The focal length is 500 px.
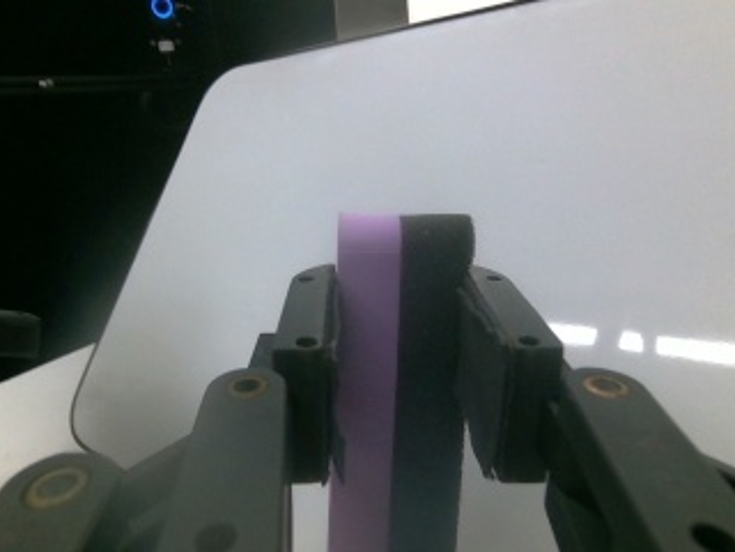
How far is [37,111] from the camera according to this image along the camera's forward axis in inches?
44.40

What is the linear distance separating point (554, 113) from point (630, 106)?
0.100 ft

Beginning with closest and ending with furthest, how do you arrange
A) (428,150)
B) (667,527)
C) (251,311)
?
1. (667,527)
2. (428,150)
3. (251,311)

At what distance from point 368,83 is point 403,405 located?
0.249 metres

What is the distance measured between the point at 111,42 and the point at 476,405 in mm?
1516

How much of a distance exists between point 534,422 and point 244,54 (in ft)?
5.165

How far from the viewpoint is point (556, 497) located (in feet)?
0.229

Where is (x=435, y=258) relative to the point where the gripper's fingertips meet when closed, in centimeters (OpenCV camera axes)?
(0.7, -1.0, -2.0)

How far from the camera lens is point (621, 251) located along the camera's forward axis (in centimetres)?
19.0

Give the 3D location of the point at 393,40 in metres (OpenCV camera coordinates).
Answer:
(0.016, -0.143, 0.303)

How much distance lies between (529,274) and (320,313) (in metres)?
0.141

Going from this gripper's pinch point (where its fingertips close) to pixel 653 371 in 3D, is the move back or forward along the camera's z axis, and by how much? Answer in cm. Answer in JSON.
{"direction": "forward", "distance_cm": 5.7}

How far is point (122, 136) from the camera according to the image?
1311 millimetres

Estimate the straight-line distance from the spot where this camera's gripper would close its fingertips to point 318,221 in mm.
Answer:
170

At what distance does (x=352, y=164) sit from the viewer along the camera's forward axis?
0.280 m

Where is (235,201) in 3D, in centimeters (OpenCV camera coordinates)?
(-8.6, -4.8, 32.2)

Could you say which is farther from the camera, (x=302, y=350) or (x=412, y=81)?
(x=412, y=81)

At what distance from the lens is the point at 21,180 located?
3.598 ft

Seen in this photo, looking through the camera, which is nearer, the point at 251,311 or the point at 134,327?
the point at 251,311

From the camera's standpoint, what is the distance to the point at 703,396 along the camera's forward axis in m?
0.160

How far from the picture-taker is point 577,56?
0.232 metres

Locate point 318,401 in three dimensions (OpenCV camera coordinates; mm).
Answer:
(-7, 19, 74)

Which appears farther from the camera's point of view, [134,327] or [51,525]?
[134,327]

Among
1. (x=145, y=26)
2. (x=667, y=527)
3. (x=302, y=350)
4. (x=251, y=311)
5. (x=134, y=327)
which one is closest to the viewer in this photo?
(x=667, y=527)

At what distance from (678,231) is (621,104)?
6.4 cm

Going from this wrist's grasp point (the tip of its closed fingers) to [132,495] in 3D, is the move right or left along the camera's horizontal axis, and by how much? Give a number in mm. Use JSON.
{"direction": "left", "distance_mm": 33}

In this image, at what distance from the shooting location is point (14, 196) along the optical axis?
3.557 feet
